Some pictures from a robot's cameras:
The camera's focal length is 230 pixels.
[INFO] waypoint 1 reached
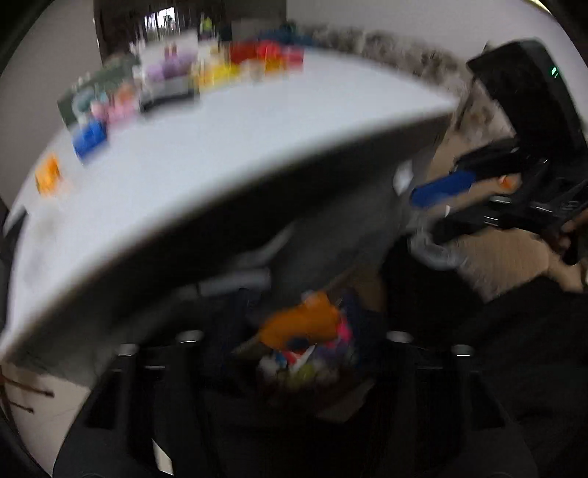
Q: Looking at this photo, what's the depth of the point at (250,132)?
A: About 6.3 inches
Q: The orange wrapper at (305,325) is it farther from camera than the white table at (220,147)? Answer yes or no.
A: No
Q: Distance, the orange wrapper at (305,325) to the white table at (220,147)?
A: About 5.1 inches
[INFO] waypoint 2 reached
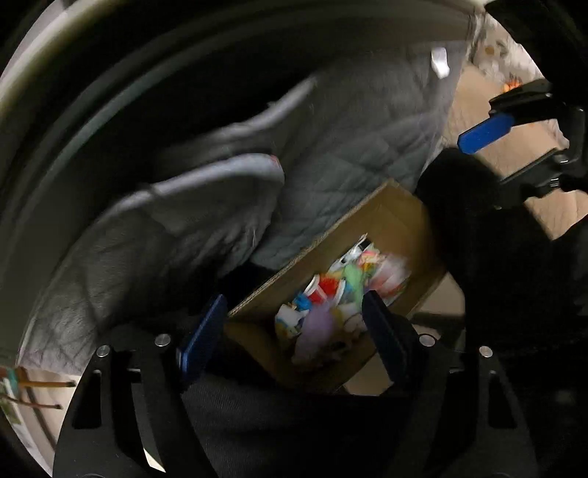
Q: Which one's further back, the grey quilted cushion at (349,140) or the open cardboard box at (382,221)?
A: The open cardboard box
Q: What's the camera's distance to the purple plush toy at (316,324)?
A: About 20.1 inches
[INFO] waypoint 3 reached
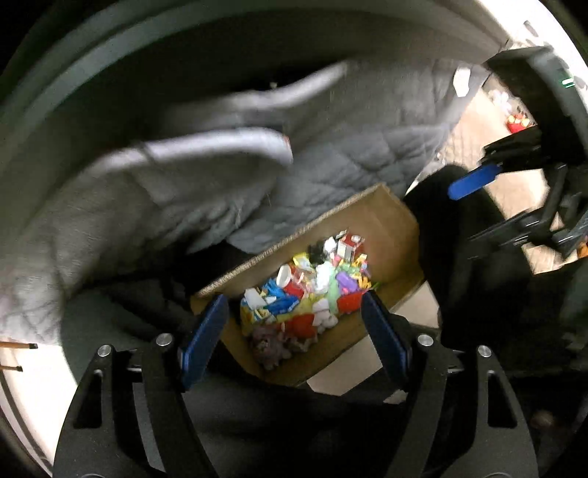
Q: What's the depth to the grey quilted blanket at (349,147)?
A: About 8.4 inches
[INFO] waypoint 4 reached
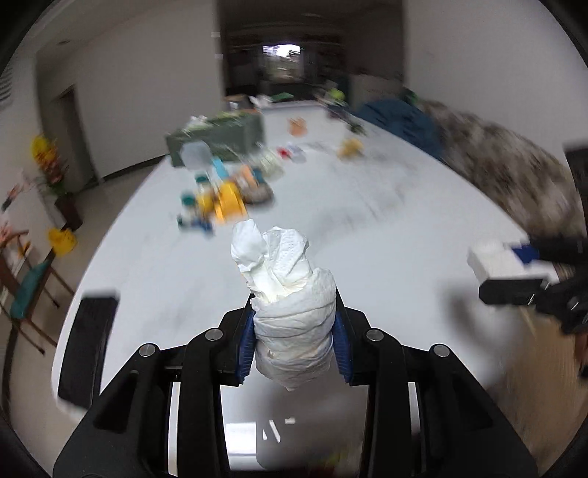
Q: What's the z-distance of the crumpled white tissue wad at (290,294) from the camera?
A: About 3.4 inches
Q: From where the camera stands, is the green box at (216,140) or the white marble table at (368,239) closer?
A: The white marble table
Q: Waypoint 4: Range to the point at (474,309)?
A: About 7.2 inches
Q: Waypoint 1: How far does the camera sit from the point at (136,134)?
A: About 7.1 inches
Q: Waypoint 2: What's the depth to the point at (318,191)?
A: About 10.7 inches
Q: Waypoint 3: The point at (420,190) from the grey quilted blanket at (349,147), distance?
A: About 8.3 inches
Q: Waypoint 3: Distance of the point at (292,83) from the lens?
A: About 3.5 inches
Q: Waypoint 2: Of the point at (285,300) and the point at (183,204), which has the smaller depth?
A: The point at (183,204)
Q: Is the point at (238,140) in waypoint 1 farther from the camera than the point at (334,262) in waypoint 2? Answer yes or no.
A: No
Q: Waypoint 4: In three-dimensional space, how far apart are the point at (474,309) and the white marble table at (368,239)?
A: About 6.4 inches
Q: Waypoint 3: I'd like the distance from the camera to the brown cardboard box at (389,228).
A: About 17.2 inches
